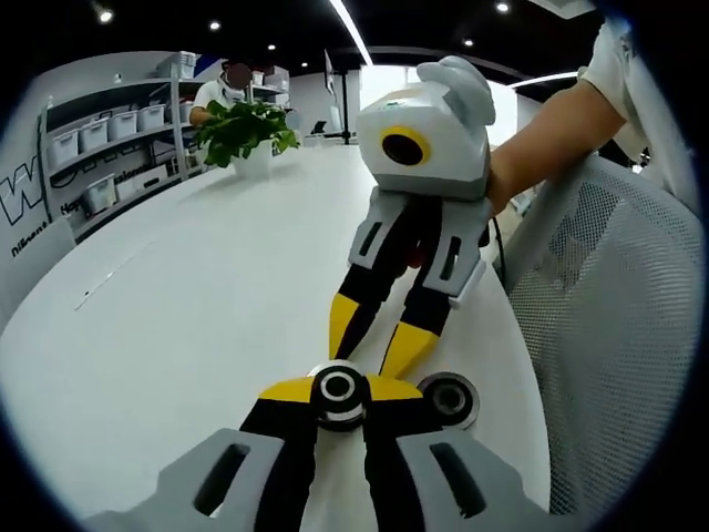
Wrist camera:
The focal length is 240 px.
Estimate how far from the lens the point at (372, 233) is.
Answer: 161 mm.
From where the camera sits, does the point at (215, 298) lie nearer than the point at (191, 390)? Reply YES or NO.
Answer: NO.
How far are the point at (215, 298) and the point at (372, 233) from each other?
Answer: 173 mm.
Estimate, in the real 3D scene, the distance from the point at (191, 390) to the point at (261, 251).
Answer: 200 mm.
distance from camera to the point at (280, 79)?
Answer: 3004 mm.
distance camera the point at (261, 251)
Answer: 291 mm.
